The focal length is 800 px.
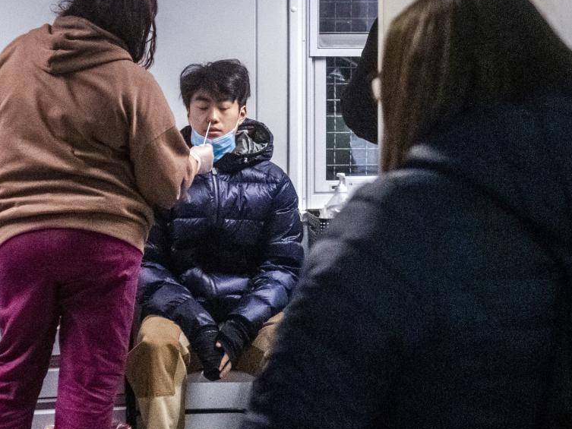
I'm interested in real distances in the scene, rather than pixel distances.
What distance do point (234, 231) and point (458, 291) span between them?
2236 millimetres

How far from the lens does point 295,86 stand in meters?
3.66

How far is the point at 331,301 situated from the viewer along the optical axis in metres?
0.72

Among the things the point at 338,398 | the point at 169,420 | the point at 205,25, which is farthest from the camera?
the point at 205,25

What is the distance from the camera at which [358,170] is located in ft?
12.4

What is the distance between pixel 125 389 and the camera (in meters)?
2.67

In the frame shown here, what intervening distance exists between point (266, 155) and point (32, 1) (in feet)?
4.49

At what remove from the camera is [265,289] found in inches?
112

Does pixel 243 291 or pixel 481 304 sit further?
pixel 243 291

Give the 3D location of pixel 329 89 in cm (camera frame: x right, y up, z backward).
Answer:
(20, 59, -377)

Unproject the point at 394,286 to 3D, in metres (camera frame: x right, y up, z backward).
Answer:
(0.10, -0.06, -0.72)

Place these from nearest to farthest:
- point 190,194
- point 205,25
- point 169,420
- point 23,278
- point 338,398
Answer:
point 338,398, point 23,278, point 169,420, point 190,194, point 205,25

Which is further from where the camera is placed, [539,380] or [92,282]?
[92,282]

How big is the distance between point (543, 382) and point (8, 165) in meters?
1.54

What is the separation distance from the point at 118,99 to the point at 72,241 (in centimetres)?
37

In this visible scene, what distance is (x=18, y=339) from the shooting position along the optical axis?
6.60ft

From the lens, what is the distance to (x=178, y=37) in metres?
3.64

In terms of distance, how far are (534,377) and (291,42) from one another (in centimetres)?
305

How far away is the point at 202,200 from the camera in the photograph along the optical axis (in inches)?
115

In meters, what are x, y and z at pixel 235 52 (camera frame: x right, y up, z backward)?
(-0.23, 0.73, -3.65)

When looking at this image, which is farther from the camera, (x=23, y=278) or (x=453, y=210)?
(x=23, y=278)

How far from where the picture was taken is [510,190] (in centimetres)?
72

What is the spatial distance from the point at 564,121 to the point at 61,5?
174cm
